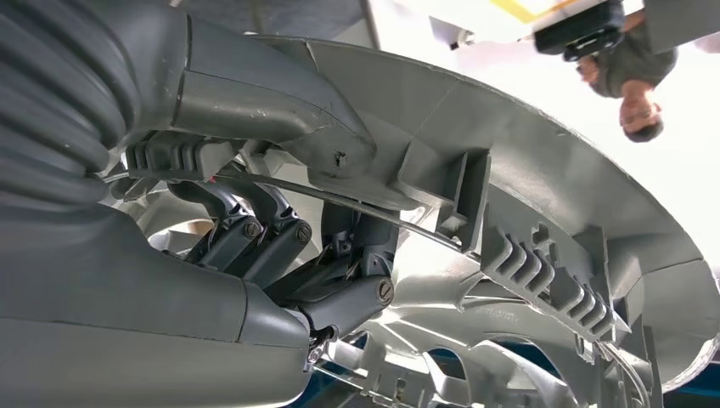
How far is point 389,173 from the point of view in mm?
130
